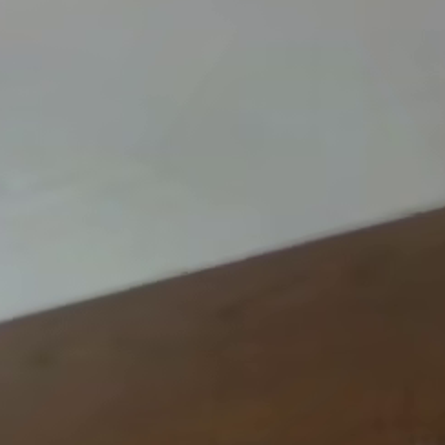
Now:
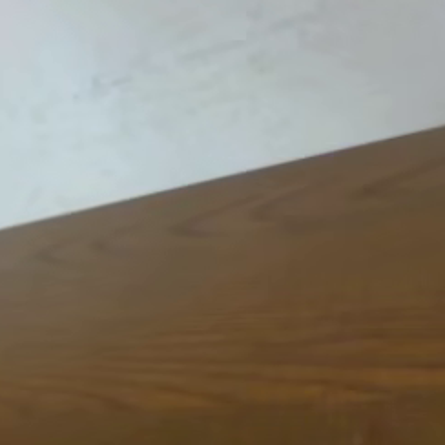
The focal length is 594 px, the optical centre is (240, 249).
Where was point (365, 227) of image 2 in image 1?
[216, 349]
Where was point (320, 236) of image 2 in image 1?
[173, 360]
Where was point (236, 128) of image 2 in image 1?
[95, 249]
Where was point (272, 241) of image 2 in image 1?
[127, 367]
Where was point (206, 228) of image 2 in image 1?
[64, 354]
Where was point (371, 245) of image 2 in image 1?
[219, 368]
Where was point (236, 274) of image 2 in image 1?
[89, 405]
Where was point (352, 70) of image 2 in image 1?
[202, 193]
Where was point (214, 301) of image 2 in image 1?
[65, 437]
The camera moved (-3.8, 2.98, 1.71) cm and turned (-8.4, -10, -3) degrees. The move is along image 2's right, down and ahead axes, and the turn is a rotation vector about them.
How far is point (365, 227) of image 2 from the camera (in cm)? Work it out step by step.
Match in image 1: (216, 349)
Lens distortion: small
Without the rotation = (216, 349) rotated by (8.4, 10, 3) degrees = (317, 263)
Shift in x = 317 - 365 = -48 px
Pixels from centre = 317 - 240 = 77 px
Depth = (focal length · move right - pixels from centre · move ahead) / shift = (594 · (-3.8) - 77 · 1.71) / (-48) = (-2257.2 - 131.67) / (-48) = -2388.87 / (-48) = 49.8 cm
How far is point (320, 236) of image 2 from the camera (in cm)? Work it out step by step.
Match in image 1: (173, 360)
Lens distortion: small
Without the rotation = (173, 360) rotated by (8.4, 10, 3) degrees = (274, 270)
Shift in x = 274 - 320 = -46 px
Pixels from centre = 274 - 240 = 34 px
Depth = (focal length · move right - pixels from centre · move ahead) / shift = (594 · (-3.8) - 34 · 1.71) / (-46) = (-2257.2 - 58.14) / (-46) = -2315.34 / (-46) = 50.3 cm
